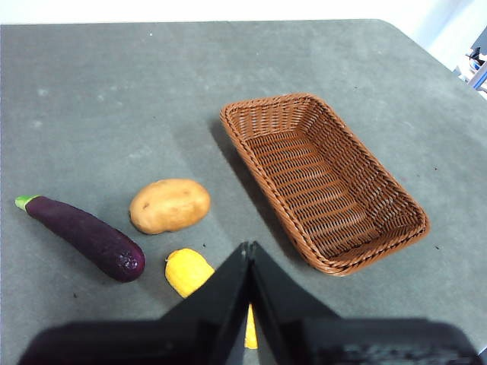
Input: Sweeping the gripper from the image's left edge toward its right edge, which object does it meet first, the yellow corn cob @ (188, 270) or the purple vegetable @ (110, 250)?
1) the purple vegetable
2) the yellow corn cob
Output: 1
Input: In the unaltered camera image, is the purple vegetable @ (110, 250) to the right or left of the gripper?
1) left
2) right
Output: 1
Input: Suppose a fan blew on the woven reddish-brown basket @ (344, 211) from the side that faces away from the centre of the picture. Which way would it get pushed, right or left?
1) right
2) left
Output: 2
